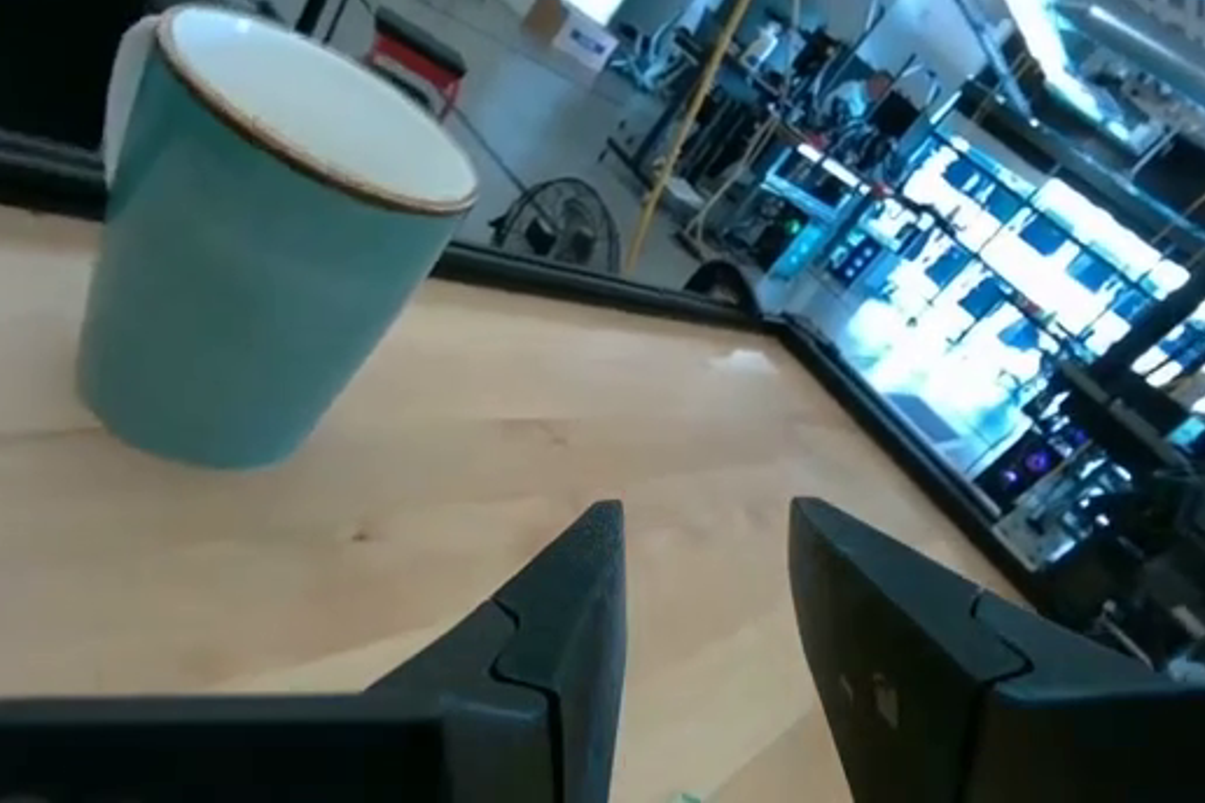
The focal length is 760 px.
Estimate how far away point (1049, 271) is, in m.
3.999
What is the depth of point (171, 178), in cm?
20.0
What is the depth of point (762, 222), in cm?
423.1
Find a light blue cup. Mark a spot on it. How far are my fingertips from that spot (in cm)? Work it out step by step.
Where the fingertips would meet: at (702, 524), depth: about 11.0 cm
Light blue cup: at (253, 241), depth: about 20.3 cm
Forward = object depth - fingertip depth = 20.3 - 11.0 = 9.3 cm
Right of the fingertips: about -11.2 cm
Down from the fingertips: about -6.0 cm
Distance = sqrt(forward^2 + right^2 + down^2) = sqrt(9.3^2 + (-11.2)^2 + (-6.0)^2) = 15.7 cm
